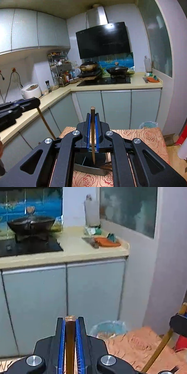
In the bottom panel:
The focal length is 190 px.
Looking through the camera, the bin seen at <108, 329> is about 130cm away.
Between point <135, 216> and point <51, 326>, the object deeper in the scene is point <51, 326>.
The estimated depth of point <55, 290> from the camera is 111cm.
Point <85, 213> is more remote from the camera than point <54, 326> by 30cm.
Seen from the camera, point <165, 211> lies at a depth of 82cm.
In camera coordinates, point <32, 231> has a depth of 108cm.
